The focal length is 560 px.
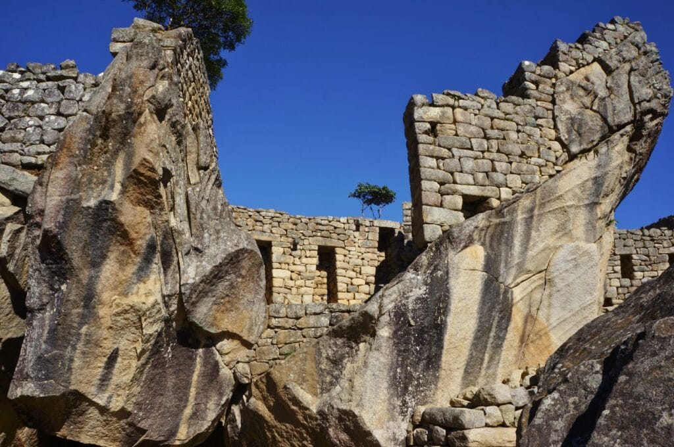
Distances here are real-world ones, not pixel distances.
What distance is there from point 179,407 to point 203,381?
15.8 inches

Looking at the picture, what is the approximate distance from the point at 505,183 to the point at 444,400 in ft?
9.99

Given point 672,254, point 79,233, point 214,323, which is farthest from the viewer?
point 672,254

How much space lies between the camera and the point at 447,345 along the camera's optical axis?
20.8 ft

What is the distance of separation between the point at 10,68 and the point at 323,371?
17.3ft

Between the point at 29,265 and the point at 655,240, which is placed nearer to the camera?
the point at 29,265

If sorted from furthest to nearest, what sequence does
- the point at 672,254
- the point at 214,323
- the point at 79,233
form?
the point at 672,254 > the point at 214,323 > the point at 79,233

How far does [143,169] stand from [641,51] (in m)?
7.51

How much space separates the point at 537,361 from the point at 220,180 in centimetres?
477

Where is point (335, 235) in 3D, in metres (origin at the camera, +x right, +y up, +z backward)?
(-0.04, -0.25, -12.19)

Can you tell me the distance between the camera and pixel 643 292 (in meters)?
3.99

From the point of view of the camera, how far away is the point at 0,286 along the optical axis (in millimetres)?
5934

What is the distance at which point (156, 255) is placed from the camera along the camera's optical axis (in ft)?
19.1

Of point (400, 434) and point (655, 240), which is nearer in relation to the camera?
point (400, 434)

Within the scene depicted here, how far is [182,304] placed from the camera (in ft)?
20.6

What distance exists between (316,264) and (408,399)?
20.0ft

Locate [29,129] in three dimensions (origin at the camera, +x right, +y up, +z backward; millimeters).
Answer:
(-3578, 1093, -6477)

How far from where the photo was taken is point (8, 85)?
6695 millimetres

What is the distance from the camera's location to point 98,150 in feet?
18.8

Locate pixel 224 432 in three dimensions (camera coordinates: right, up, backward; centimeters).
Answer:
(-144, -267, -710)

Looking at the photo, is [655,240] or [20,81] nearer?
[20,81]

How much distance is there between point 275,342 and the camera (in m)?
7.13

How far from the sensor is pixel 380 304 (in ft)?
21.0
